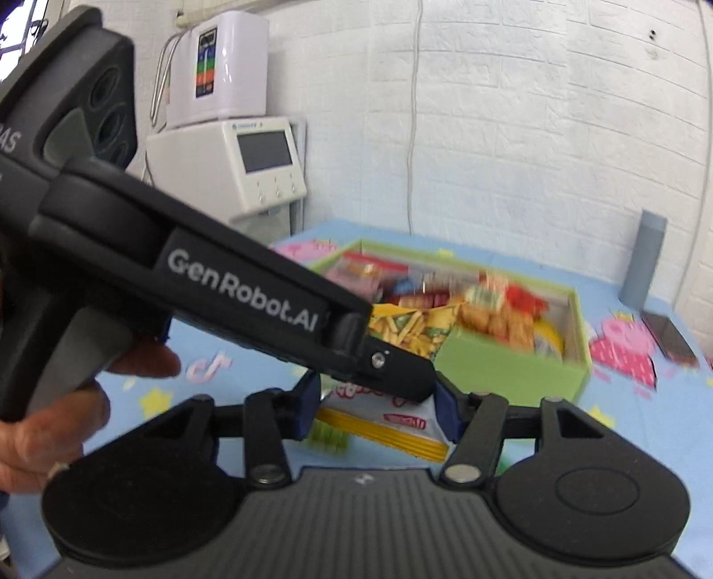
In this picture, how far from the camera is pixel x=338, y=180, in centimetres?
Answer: 80.6 centimetres
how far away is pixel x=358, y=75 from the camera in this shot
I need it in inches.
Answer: 26.1 inches
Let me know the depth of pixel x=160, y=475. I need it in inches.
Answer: 1.9 inches
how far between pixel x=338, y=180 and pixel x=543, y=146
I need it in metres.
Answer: 0.499 metres
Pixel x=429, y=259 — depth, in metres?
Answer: 0.398 metres
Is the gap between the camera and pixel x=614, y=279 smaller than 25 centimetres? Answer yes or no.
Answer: No
